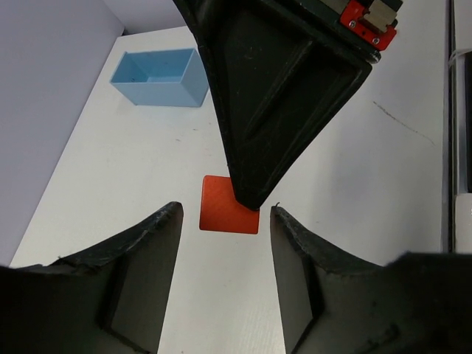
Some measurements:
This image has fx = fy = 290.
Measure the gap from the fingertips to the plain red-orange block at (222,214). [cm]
0.4 centimetres

